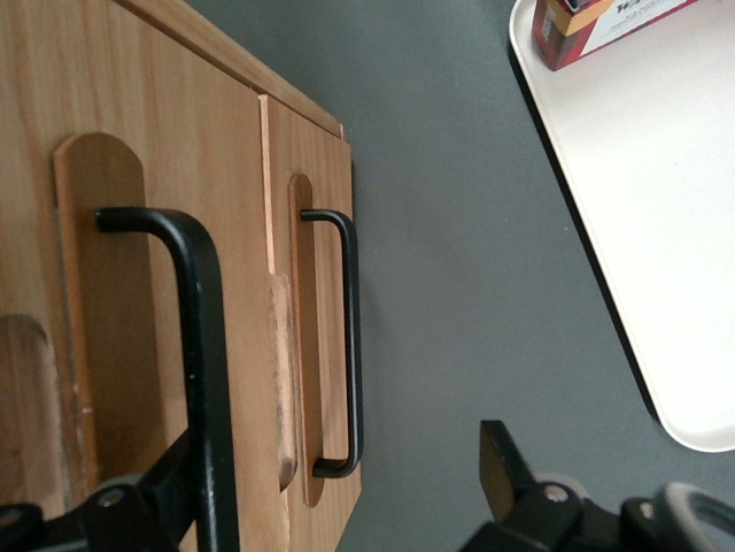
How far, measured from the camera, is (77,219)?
12.0 centimetres

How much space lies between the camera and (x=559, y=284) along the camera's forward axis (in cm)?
35.9

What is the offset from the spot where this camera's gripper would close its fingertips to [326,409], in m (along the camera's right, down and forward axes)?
(-0.021, 0.036, 0.141)

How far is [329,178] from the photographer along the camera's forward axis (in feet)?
1.05

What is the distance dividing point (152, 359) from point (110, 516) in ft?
0.21

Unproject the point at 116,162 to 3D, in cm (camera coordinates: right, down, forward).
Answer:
(-7.8, -3.5, 13.4)

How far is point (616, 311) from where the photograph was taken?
350 millimetres

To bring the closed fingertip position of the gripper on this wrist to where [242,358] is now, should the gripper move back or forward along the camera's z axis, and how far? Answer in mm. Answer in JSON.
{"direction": "forward", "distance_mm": 57}

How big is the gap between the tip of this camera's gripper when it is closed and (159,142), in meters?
0.12

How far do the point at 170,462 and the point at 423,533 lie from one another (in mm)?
371

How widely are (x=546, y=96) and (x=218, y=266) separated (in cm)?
30.6

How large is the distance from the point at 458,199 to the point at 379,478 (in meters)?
0.27

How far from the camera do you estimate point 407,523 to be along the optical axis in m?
0.42

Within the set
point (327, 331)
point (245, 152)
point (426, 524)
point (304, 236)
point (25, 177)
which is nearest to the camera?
point (25, 177)

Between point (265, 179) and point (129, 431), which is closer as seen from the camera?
point (129, 431)

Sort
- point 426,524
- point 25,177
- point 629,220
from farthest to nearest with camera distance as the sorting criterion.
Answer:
point 426,524 → point 629,220 → point 25,177

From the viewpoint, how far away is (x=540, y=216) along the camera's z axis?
356 mm

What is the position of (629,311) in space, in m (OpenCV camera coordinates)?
(0.202, 0.027, 0.346)

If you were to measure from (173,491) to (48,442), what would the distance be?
3.6 cm

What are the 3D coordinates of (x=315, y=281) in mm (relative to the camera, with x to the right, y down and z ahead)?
(-37, 3, 281)

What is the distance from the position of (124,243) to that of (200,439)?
64 mm

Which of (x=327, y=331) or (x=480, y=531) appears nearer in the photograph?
(x=480, y=531)

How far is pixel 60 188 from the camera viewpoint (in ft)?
0.38

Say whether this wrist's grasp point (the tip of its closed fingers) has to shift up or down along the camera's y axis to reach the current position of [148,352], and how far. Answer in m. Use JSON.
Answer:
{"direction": "up", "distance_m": 0.028}

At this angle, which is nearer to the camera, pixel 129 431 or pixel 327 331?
pixel 129 431

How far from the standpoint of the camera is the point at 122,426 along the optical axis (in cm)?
13.4

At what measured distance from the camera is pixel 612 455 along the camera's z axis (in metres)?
0.36
